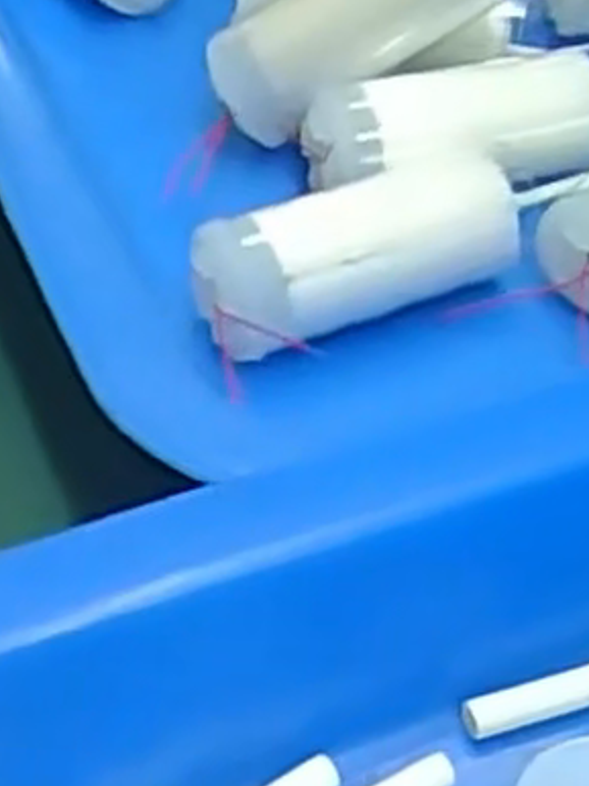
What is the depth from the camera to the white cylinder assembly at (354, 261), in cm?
22.7
